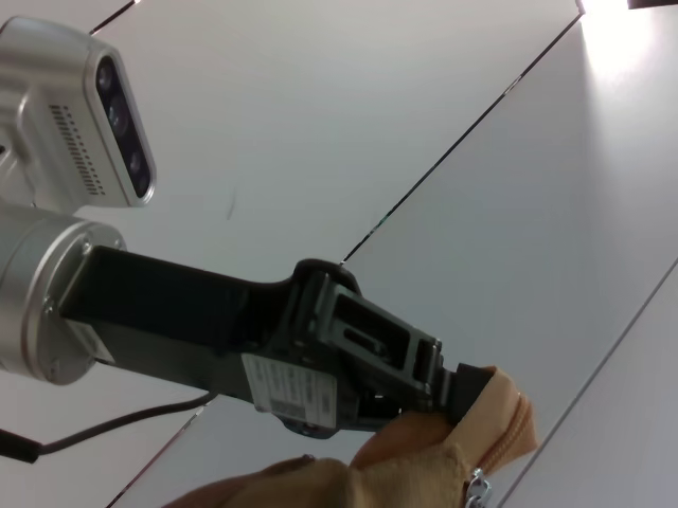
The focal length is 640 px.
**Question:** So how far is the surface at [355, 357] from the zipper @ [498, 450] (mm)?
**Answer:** About 54 millimeters apart.

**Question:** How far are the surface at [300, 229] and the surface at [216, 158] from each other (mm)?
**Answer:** I'd say 129 millimeters.

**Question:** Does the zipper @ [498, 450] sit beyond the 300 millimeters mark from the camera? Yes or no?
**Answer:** no

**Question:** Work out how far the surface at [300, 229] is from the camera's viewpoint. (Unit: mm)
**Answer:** The depth is 776 millimeters.

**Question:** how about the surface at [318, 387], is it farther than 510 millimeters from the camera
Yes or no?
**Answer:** no

